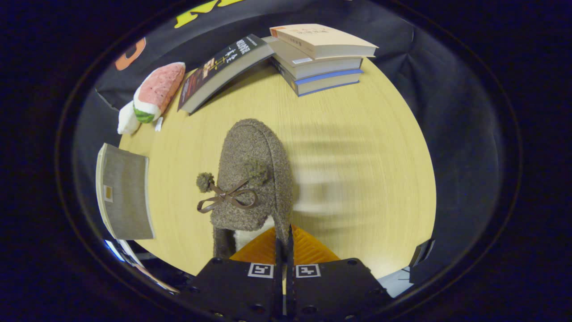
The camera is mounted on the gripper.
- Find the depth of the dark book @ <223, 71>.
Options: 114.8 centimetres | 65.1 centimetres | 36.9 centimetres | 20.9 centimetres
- 20.9 centimetres
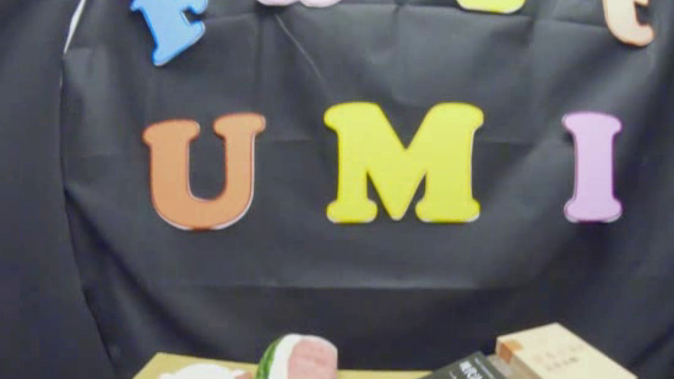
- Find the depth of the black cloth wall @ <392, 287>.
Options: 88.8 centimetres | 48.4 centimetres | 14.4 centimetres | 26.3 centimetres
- 88.8 centimetres
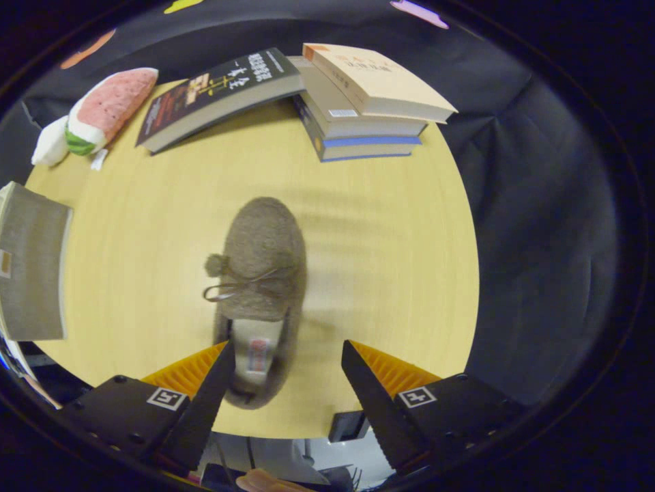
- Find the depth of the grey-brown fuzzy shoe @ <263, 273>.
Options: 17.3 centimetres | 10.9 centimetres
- 17.3 centimetres
